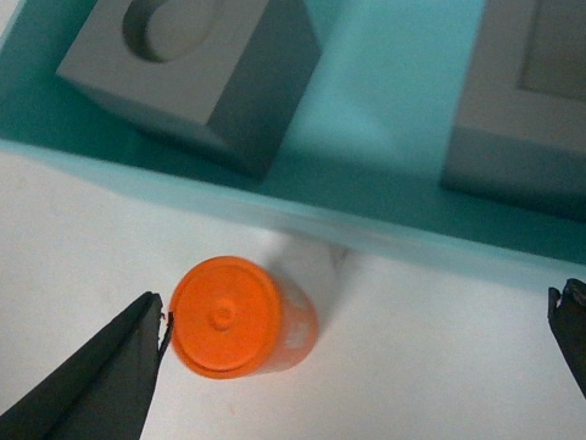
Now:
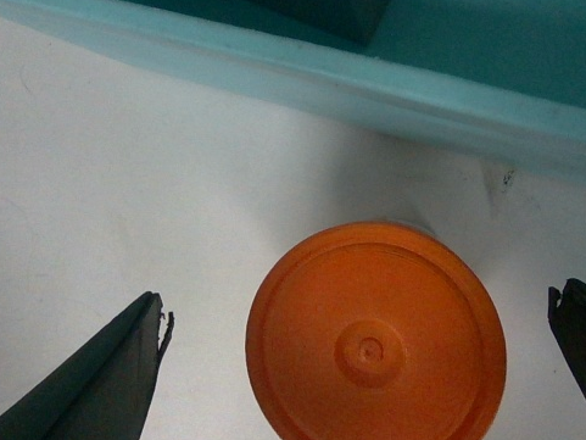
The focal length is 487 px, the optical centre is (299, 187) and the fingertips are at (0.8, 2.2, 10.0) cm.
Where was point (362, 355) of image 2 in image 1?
[219, 317]
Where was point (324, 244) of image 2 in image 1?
[207, 266]
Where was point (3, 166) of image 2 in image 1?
[31, 261]
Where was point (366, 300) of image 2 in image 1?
[223, 292]
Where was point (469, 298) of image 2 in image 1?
[265, 287]
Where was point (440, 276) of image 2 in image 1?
[255, 280]
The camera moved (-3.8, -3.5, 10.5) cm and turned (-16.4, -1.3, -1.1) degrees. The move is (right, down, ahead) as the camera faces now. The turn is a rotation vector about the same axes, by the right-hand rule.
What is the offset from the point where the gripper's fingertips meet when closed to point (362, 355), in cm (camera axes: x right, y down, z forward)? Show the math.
In image 1: (219, 317)
Lens distortion: small
Without the rotation = (219, 317) rotated by (16.4, 1.3, 1.1) degrees = (232, 173)
Disparity in y = 173 − 355 = -182 px
Pixels from centre = 173 − 187 = -14 px
Depth = (focal length × move down − pixels from centre × move ahead) / disparity = (487 × (-3.5) − (-14) × 10.5) / (-182) = (-1704.5 − (-147)) / (-182) = -1557.5 / (-182) = 8.6 cm
Right of the camera = (x − centre x) × depth / focal length = (362 − 299) × 8.6 / 487 = 1.1 cm
Down from the camera = (y − centre y) × depth / focal length = (355 − 187) × 8.6 / 487 = 3.0 cm
From the fingertips = (right, down, depth) − fingertips = (1.1, 3.0, 8.6) − (0.8, 2.2, 10.0) = (0.3, 0.8, -1.4) cm
Would the fingertips close on that exact spot? yes
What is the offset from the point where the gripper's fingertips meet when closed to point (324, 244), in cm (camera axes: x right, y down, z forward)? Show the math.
In image 1: (207, 266)
Lens distortion: small
Without the rotation = (207, 266) rotated by (16.4, 1.3, 1.1) degrees = (219, 124)
Disparity in y = 124 − 244 = -120 px
Pixels from centre = 124 − 187 = -63 px
Depth = (focal length × move down − pixels from centre × move ahead) / disparity = (487 × (-3.5) − (-63) × 10.5) / (-120) = (-1704.5 − (-661.5)) / (-120) = -1043 / (-120) = 8.7 cm
Right of the camera = (x − centre x) × depth / focal length = (324 − 299) × 8.7 / 487 = 0.4 cm
Down from the camera = (y − centre y) × depth / focal length = (244 − 187) × 8.7 / 487 = 1.0 cm
From the fingertips = (right, down, depth) − fingertips = (0.4, 1.0, 8.7) − (0.8, 2.2, 10.0) = (-0.4, -1.2, -1.3) cm
Would the fingertips close on that exact spot? maybe
